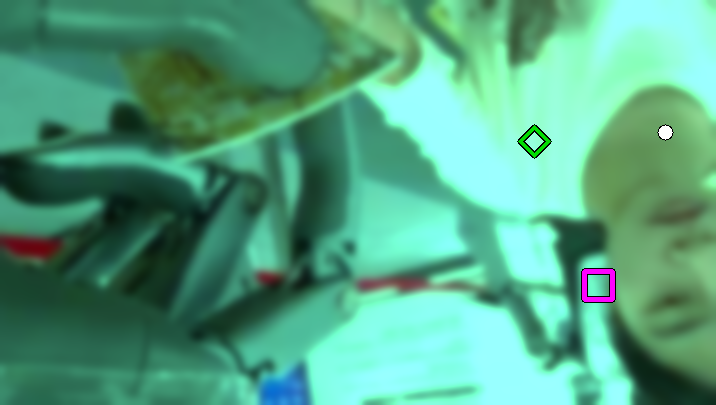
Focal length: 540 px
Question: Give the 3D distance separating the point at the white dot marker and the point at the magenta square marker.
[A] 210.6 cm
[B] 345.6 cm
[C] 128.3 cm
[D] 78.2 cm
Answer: C

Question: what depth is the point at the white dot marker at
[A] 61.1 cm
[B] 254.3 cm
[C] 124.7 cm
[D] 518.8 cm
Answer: A

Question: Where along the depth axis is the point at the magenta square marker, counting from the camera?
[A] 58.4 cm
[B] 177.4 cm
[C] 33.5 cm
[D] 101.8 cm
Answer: B

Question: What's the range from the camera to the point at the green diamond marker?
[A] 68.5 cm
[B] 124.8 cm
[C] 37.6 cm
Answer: A

